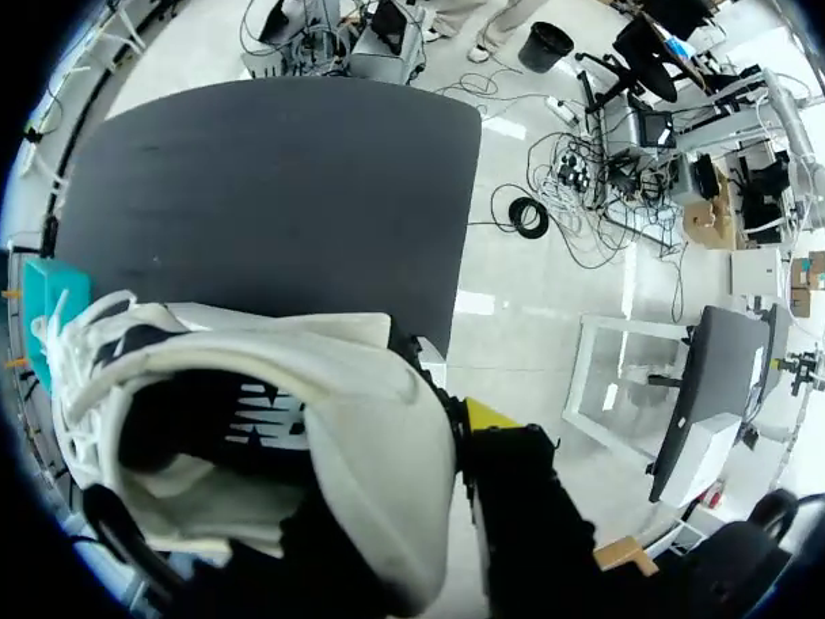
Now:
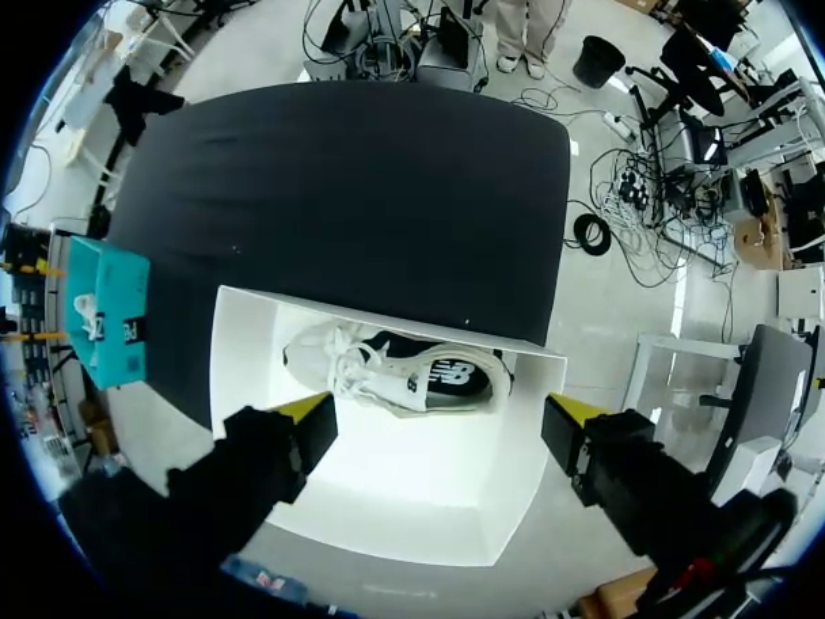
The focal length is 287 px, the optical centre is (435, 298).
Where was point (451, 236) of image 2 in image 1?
[349, 232]
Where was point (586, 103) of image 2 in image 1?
[529, 88]
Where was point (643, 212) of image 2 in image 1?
[584, 194]
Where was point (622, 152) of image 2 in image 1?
[563, 136]
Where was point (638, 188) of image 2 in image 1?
[579, 170]
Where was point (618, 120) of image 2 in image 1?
[561, 104]
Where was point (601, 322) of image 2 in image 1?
[541, 304]
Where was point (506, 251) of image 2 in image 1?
[406, 243]
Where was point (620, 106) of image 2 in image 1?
[566, 91]
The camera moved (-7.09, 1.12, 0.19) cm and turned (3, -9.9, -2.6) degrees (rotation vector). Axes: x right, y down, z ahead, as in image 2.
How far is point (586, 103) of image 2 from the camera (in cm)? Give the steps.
Same point in image 1: (529, 88)
Lens distortion: too large to triangulate
Depth by eye ≈ 118.8 cm
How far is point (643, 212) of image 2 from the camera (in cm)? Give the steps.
Same point in image 1: (584, 194)
Lens distortion: too large to triangulate
Depth by eye ≈ 117.6 cm
